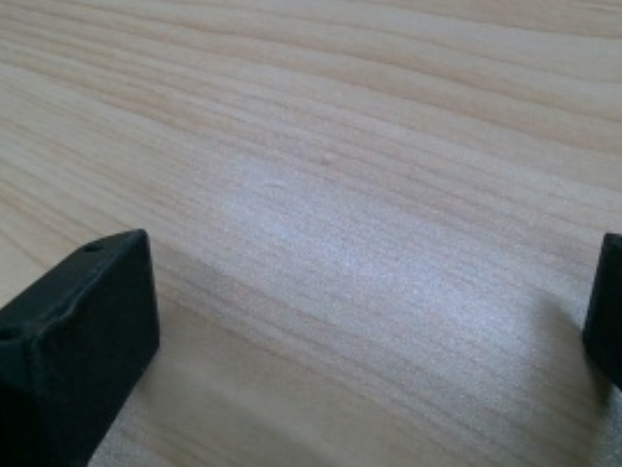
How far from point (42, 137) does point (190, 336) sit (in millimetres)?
65

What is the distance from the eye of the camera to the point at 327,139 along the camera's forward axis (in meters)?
0.12

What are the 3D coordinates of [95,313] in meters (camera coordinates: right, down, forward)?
(-0.030, 0.011, 0.072)

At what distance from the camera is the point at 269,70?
5.25 inches

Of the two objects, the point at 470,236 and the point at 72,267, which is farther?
the point at 470,236

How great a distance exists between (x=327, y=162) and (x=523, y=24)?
72 millimetres

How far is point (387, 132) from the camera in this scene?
4.86 inches

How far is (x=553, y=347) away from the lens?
3.91 inches

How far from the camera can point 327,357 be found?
0.10m

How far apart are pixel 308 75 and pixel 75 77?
61 millimetres

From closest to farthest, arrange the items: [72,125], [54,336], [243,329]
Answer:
[54,336] → [243,329] → [72,125]

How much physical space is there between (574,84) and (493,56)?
0.87 inches

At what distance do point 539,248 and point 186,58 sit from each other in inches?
3.99

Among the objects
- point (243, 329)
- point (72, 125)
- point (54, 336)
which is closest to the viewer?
point (54, 336)

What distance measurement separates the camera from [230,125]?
12.6cm

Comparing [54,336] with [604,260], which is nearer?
[54,336]

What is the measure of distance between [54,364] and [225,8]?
115 millimetres

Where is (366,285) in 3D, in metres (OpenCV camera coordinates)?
(0.012, 0.011, 0.106)

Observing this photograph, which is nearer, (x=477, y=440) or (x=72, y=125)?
(x=477, y=440)

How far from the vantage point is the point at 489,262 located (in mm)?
108

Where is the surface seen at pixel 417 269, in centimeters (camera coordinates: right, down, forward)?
(2.3, 0.8, 10.8)

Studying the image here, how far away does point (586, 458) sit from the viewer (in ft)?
0.30

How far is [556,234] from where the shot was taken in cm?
11.0
